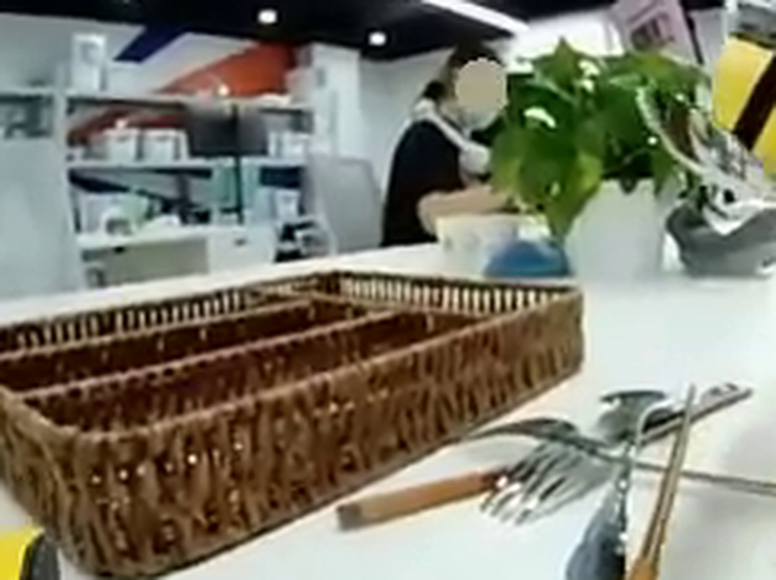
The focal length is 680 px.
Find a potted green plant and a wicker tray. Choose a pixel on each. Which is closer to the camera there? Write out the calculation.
Potted green plant: at (578, 158), depth ≈ 80.6 cm
Wicker tray: at (165, 430), depth ≈ 19.5 cm
Depths: 19.5 < 80.6
Closer to the camera: wicker tray
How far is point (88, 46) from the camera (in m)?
4.06
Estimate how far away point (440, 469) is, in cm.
28.4
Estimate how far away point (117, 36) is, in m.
4.56
